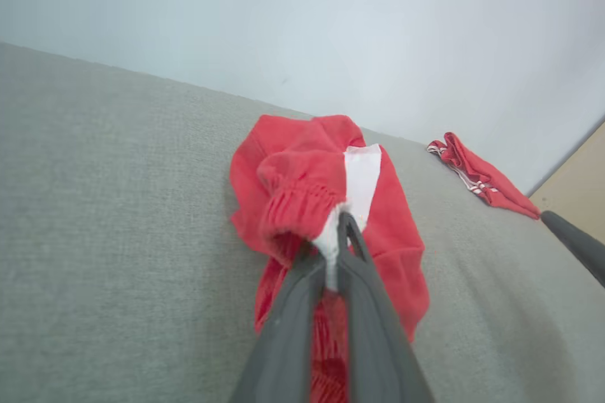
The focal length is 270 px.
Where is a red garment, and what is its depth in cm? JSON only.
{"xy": [487, 182], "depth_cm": 46.1}
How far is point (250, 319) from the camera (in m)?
0.15
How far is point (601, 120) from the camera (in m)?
1.02
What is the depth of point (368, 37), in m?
0.55
